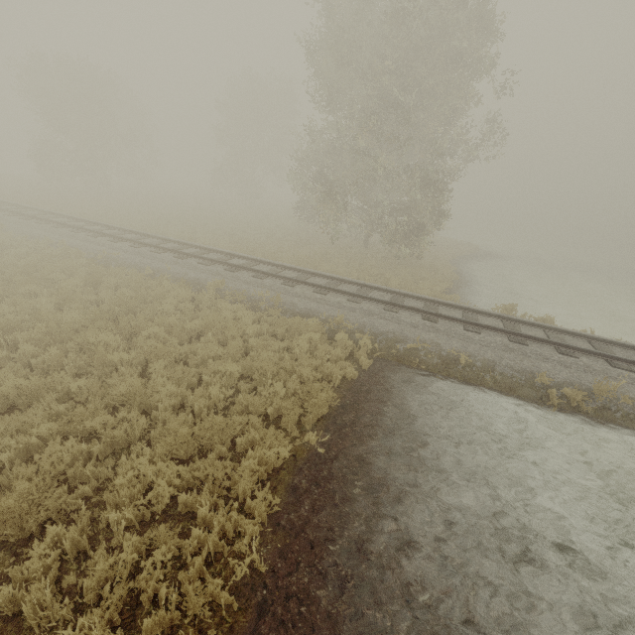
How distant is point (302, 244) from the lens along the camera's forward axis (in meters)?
22.0

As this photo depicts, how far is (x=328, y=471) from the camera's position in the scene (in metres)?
5.71

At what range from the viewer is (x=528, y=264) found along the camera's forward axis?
3002 cm

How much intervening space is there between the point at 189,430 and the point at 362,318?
7.07m

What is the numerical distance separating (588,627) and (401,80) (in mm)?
20375

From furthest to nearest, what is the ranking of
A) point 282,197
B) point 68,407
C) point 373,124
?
point 282,197
point 373,124
point 68,407

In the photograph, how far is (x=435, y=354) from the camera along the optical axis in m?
9.65

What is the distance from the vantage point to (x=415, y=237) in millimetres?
19203

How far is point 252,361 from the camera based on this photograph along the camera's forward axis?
835 centimetres

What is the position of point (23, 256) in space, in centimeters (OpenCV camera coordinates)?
(-1171, -243, 1263)

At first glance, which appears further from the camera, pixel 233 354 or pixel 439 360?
pixel 439 360

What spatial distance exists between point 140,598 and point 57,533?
4.88 feet

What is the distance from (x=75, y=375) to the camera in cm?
724

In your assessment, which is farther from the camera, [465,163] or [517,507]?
[465,163]

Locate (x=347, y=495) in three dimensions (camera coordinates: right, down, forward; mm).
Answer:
(509, 2993, 5336)

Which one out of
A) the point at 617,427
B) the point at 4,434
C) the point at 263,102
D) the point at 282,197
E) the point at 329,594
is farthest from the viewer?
the point at 282,197

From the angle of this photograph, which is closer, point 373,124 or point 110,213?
point 373,124

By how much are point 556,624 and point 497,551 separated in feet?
3.01

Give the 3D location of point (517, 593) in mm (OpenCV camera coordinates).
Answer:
(2760, 3814, 4383)
